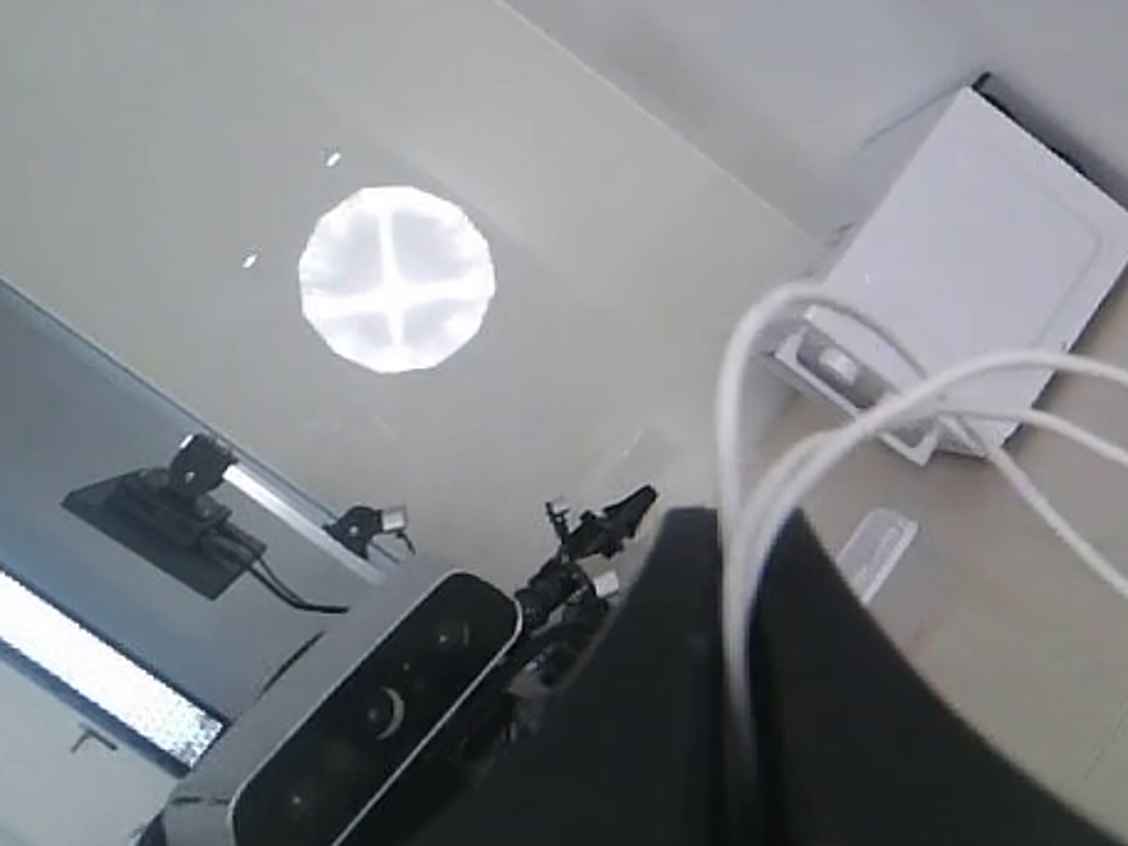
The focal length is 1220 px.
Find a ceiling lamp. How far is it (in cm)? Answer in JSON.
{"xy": [394, 275], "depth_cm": 218.5}
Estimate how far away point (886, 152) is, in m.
1.465
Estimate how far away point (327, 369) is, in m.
2.170
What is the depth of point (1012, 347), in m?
1.271
